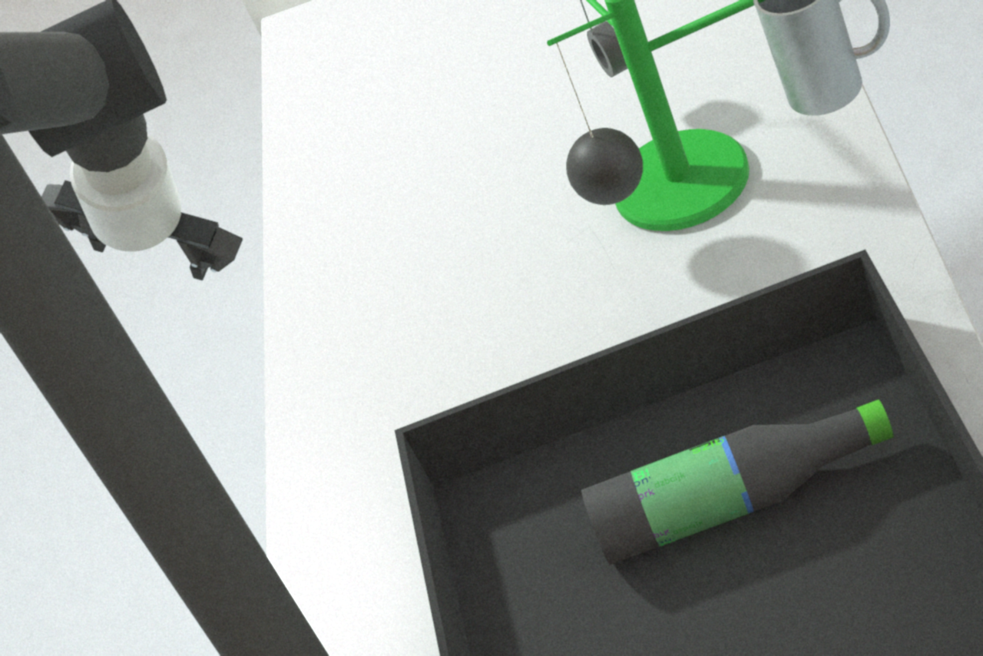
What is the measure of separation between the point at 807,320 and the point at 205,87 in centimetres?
242.3

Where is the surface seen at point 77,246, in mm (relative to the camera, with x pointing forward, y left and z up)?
(3315, 814, 159)

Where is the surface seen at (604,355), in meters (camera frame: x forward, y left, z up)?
(1.338, -0.089, -0.022)

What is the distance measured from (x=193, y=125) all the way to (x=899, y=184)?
224.8cm

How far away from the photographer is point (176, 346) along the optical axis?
118.10 inches

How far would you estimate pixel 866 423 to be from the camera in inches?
48.94

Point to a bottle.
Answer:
[722,479]

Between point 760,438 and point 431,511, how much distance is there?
0.274m

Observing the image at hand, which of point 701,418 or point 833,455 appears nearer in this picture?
point 833,455

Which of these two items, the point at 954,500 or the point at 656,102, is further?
the point at 656,102

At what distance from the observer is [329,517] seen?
1.420 m

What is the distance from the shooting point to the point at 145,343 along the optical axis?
3035mm

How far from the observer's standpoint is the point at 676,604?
1.241 meters

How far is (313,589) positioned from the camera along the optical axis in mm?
1371

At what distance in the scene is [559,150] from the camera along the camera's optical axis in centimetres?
165.7

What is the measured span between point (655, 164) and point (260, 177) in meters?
1.807

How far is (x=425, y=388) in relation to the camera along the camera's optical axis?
58.62 inches

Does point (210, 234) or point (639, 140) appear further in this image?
point (639, 140)
